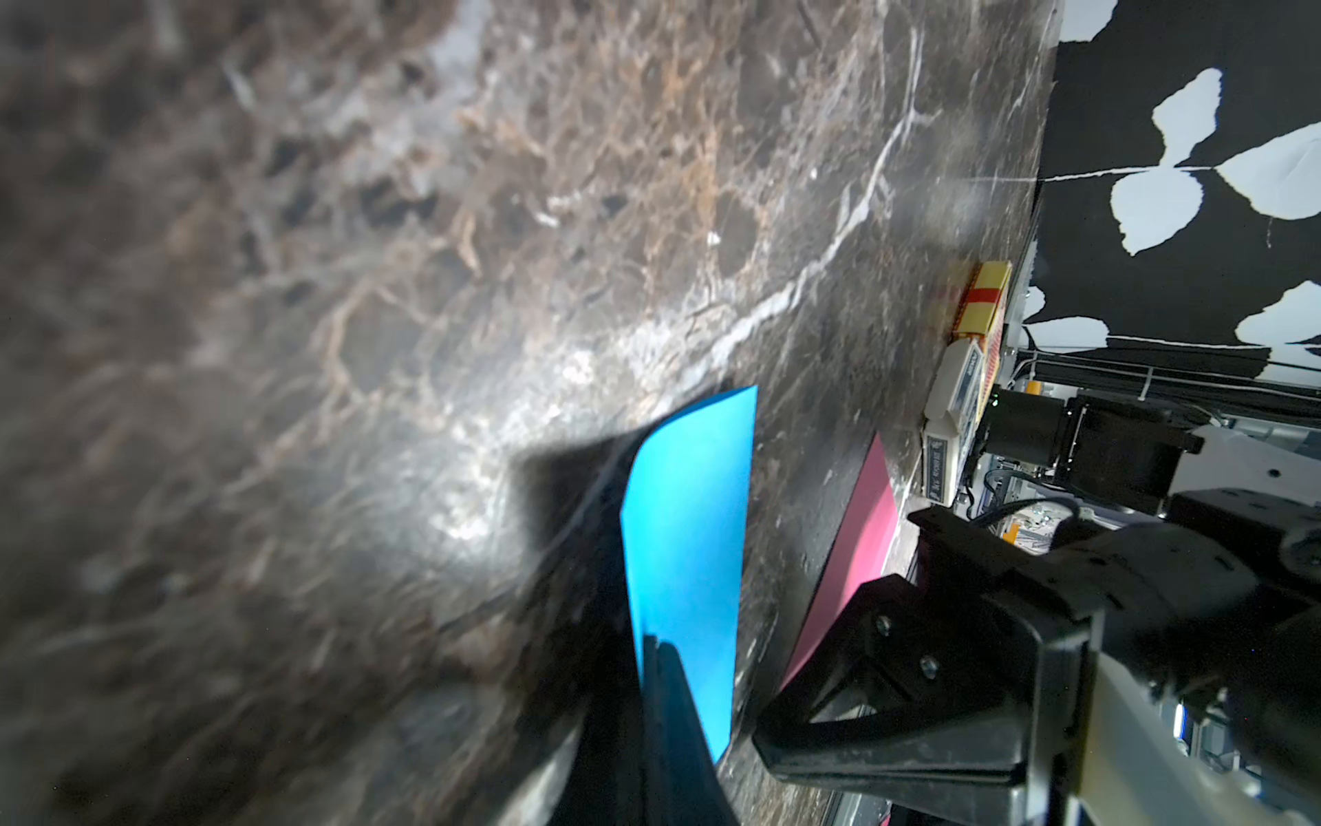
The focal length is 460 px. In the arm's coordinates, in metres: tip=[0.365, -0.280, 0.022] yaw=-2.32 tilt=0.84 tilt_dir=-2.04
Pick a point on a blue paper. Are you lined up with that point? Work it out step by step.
Blue paper: pixel (685, 500)
Going straight down, the gripper lands at: (629, 647)
Error right in the image: about 0.015 m
Error up in the image: about 0.028 m
Image right, in the arm's axes = (cos(yaw), sin(yaw)) = (cos(-2.32), sin(-2.32)) = (-0.681, -0.732)
Image up, in the arm's axes = (-sin(yaw), cos(yaw)) = (0.732, -0.681)
Move = error right * image right + error up * image up = 0.015 * (-0.681, -0.732) + 0.028 * (0.732, -0.681) = (0.010, -0.030) m
Target = tip + move = (0.365, -0.280) + (0.010, -0.030) = (0.375, -0.310) m
Length of the move = sqrt(0.010^2 + (-0.030)^2) = 0.032 m
Lined up (within 0.02 m)? 0.032 >= 0.02, so no
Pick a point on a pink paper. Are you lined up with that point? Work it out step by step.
Pink paper: pixel (869, 526)
Going straight down, the gripper lands at: (629, 647)
Error right in the image: about 0.179 m
Error up in the image: about -0.049 m (measured in the arm's xy plane; from this camera angle, the point appears above the landing spot)
Image right, in the arm's axes = (cos(yaw), sin(yaw)) = (cos(-2.32), sin(-2.32)) = (-0.681, -0.732)
Image up, in the arm's axes = (-sin(yaw), cos(yaw)) = (0.732, -0.681)
Move = error right * image right + error up * image up = 0.179 * (-0.681, -0.732) + (-0.049) * (0.732, -0.681) = (-0.158, -0.098) m
Target = tip + move = (0.365, -0.280) + (-0.158, -0.098) = (0.207, -0.378) m
Length of the move = sqrt((-0.158)^2 + (-0.098)^2) = 0.186 m
Lined up (within 0.02 m)? 0.186 >= 0.02, so no
